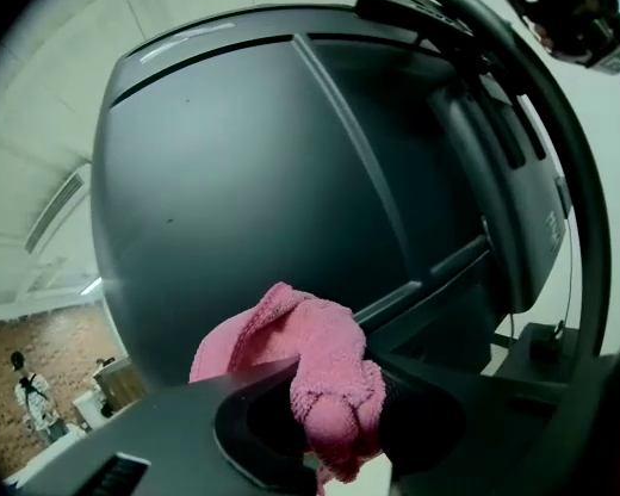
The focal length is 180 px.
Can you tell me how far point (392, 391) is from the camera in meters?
0.06

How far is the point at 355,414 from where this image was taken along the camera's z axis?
0.06 m

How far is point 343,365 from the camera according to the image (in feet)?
0.23

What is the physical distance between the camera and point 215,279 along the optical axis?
0.15m

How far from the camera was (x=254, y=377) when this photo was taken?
64mm

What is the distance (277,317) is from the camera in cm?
10.2

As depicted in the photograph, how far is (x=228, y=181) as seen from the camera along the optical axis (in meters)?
0.16

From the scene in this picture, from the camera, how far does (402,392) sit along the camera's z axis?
55 millimetres

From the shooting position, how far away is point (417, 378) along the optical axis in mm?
51
